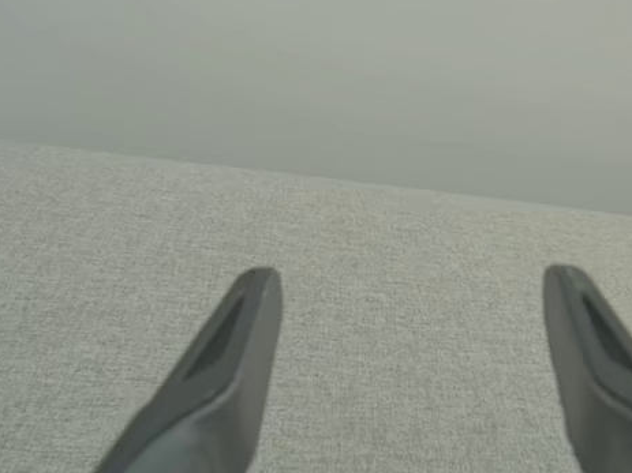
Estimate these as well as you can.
How far from the camera would you say pixel x=11, y=391 is?
Close to 25.1 centimeters.
Between pixel x=518, y=378 and pixel x=606, y=119, what's closest to the camera?
Pixel x=518, y=378 is the nearer one.
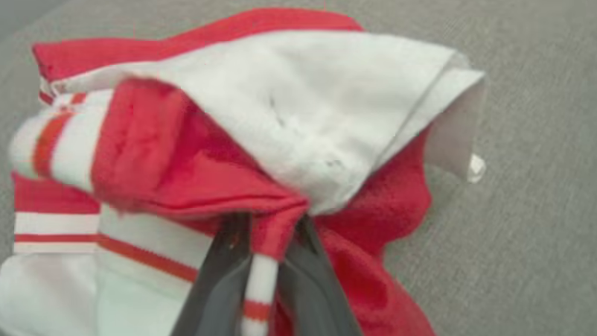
How far from the camera would you say pixel x=484, y=269 is?
Close to 15.8 centimeters.
Between pixel x=580, y=148 and pixel x=592, y=45, what's closest to the camera?
Pixel x=580, y=148 is the nearer one.
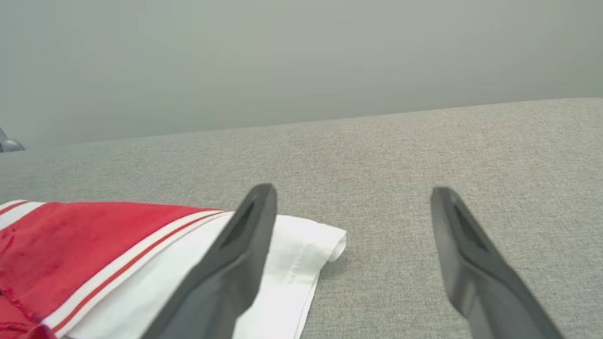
How far from the camera would you say pixel x=429, y=292 is?
Close to 23.4 centimeters.
Between pixel x=389, y=231 and pixel x=469, y=294, what's closest to the camera?
Pixel x=469, y=294 is the nearer one.
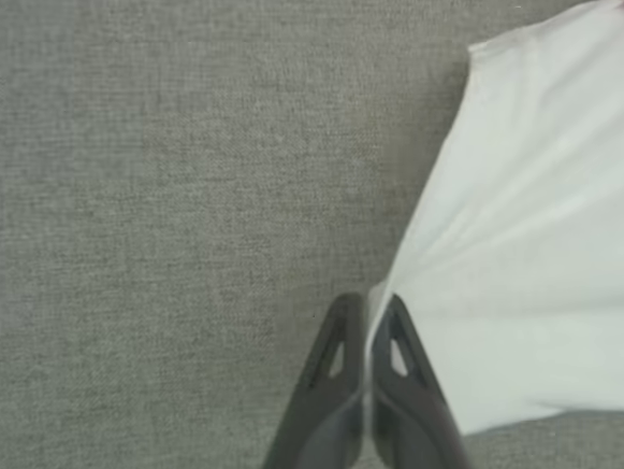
How far from the camera would you say pixel x=247, y=303 is?
Close to 15.7 centimeters.
